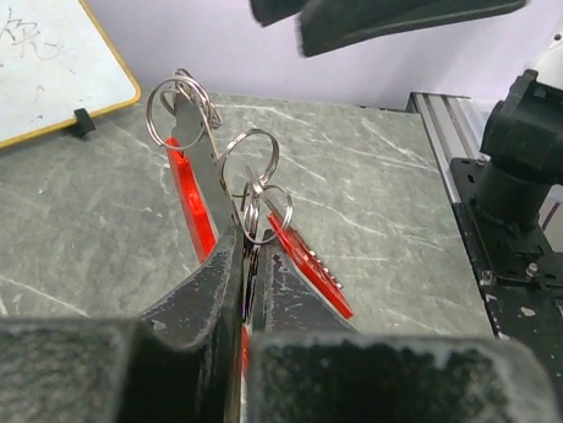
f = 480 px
1. Estimate depth: point column 42, row 45. Answer in cm.
56.6
2. Estimate depth: point column 457, row 239. Answer in cm.
48.3
3. Estimate depth: point column 245, row 239. Answer in cm.
13.2
4. Estimate depth: point column 378, row 298. Answer in cm.
41.5
5. Estimate depth: point column 435, row 93. Answer in cm.
73.7
6. Estimate depth: point column 230, row 236. Answer in cm.
13.3
